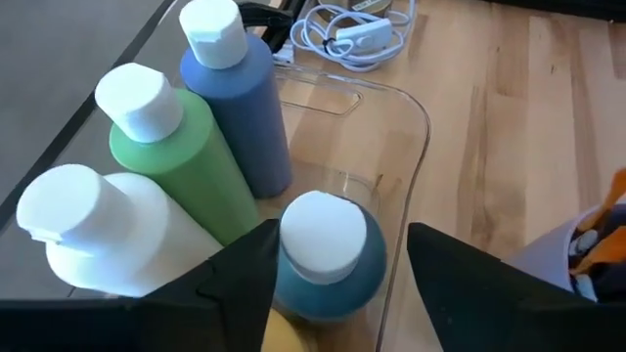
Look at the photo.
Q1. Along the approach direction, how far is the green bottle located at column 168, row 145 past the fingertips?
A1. 4.2 cm.

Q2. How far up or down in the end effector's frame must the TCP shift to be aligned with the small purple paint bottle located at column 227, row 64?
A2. Up 5.6 cm.

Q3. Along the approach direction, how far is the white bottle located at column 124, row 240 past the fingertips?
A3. 0.9 cm.

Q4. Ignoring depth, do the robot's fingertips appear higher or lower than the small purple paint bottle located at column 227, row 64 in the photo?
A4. Lower.

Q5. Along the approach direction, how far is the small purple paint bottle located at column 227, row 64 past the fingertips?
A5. 7.0 cm.

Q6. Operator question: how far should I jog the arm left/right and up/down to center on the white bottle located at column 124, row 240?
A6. Left 8.4 cm and down 0.8 cm.

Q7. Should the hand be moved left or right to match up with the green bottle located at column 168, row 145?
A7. Left.

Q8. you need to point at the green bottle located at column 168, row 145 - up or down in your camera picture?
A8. Up.

